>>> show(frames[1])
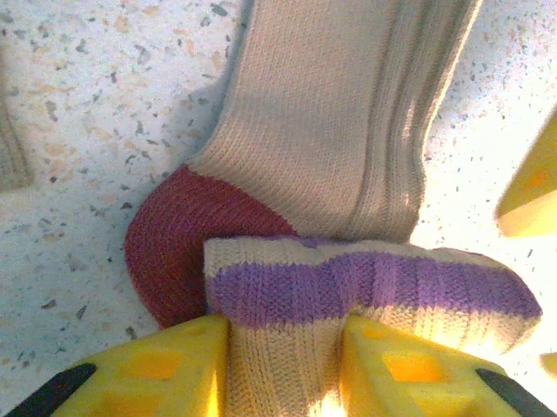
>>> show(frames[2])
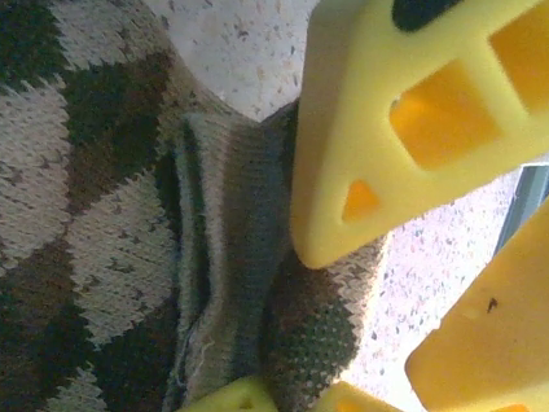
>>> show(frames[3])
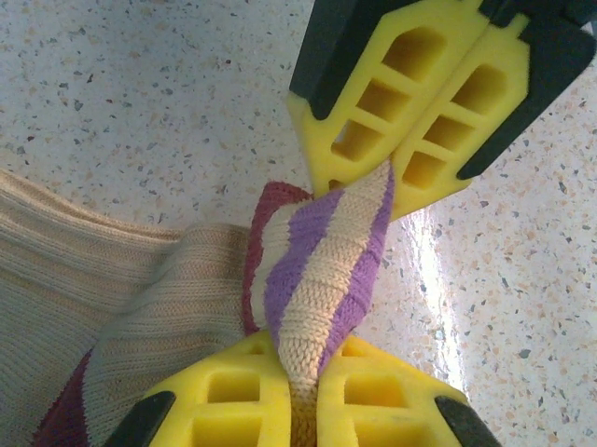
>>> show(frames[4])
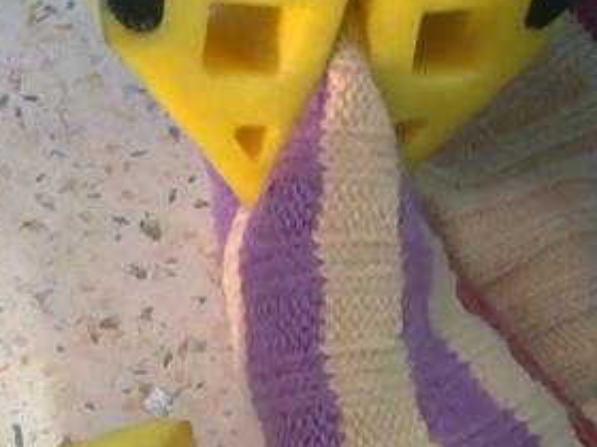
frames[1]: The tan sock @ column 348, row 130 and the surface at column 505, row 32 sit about 0.112m from each other.
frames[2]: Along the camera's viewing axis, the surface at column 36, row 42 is 0.080m out.
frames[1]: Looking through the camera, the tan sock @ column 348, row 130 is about 0.110m away.
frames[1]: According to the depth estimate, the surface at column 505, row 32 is 0.157m from the camera.
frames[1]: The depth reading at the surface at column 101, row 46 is 0.088m.
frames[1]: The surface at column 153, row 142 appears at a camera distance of 0.094m.
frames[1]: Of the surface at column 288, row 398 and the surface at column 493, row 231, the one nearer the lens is the surface at column 288, row 398.
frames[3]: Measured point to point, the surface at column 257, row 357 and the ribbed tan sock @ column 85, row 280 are 0.087m apart.
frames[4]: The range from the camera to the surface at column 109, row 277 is 0.142m.
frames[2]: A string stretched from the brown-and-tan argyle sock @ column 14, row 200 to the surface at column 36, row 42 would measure 0.025m.
